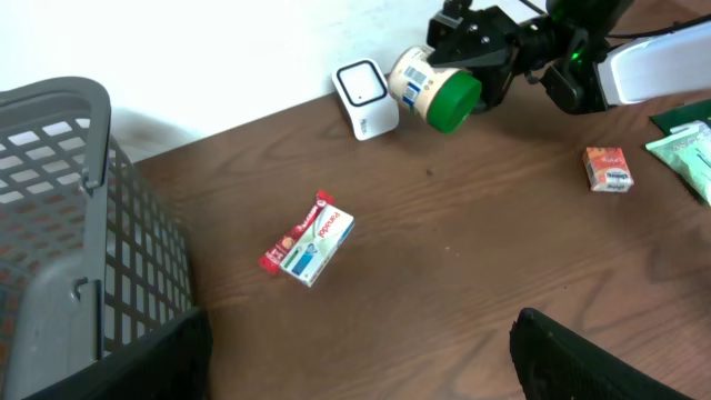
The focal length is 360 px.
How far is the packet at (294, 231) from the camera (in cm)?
58.0
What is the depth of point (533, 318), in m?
0.09
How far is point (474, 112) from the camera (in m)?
0.43
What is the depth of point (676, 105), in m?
0.65
